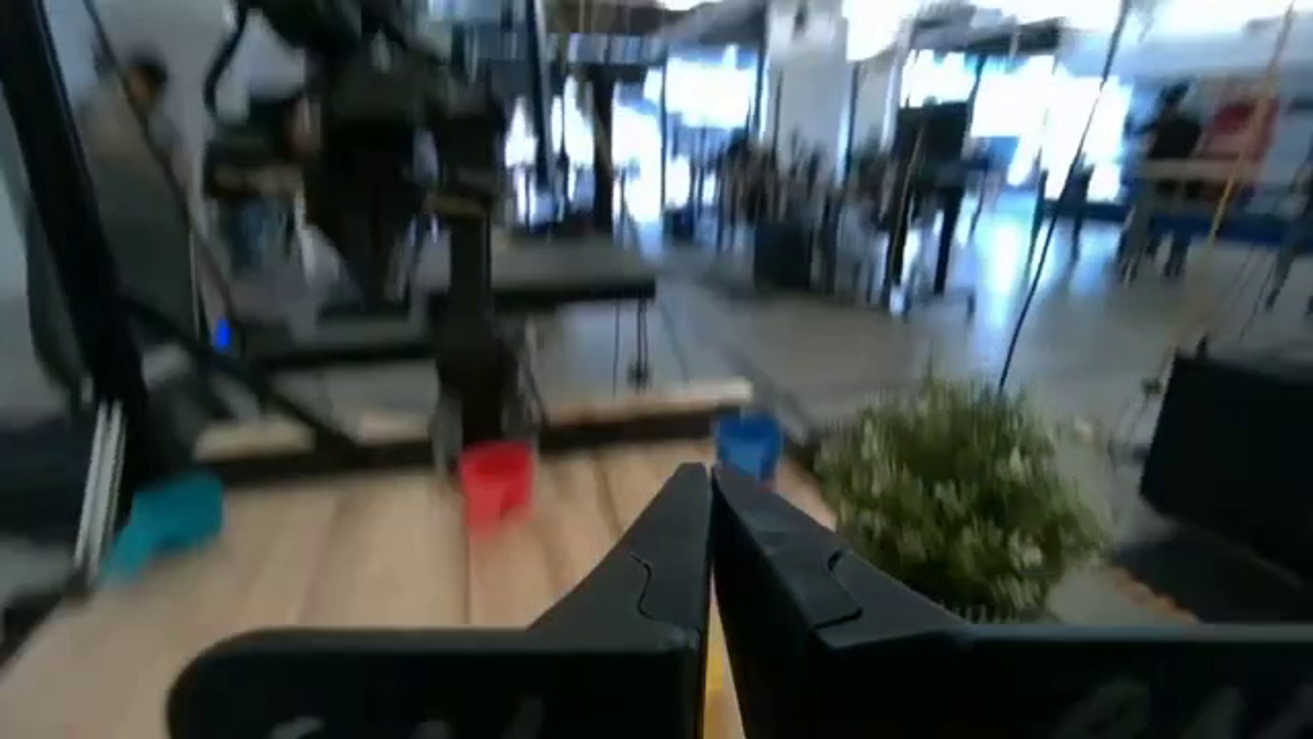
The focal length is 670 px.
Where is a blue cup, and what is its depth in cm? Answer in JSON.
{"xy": [749, 438], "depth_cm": 79.7}
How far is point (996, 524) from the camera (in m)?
0.374
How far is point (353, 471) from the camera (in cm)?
77.4
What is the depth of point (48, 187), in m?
0.584
